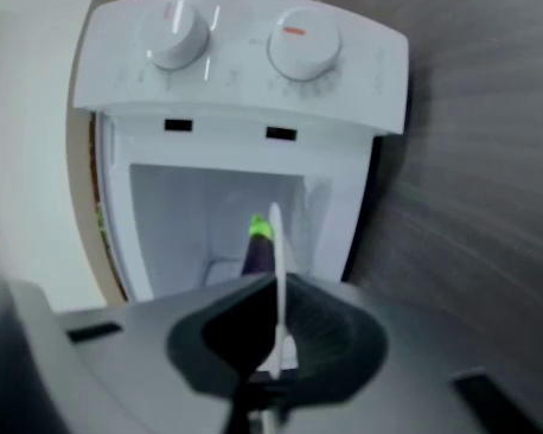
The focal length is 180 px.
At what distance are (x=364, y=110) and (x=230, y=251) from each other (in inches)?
16.96

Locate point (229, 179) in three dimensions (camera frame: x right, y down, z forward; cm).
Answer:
(-9.0, -7.8, 36.7)

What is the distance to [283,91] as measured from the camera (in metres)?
0.09

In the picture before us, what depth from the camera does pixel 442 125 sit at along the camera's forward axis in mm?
75

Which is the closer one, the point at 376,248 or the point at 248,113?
the point at 248,113

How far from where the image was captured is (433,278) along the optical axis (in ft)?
0.30

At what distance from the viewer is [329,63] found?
7.1cm

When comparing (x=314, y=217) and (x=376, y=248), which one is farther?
(x=314, y=217)

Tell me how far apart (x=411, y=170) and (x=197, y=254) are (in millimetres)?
404

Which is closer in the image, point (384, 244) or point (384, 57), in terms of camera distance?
point (384, 57)

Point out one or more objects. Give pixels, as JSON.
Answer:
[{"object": "eggplant", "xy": [256, 253]}]

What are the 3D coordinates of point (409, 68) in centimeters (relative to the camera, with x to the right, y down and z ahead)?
(11.0, -11.4, 8.8)

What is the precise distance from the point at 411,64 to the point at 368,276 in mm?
193

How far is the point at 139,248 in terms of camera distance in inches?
5.96

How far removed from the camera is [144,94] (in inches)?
3.07

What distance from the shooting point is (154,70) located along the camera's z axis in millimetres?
73

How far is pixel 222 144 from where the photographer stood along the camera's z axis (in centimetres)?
12.3

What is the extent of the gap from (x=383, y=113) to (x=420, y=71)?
0.175 ft
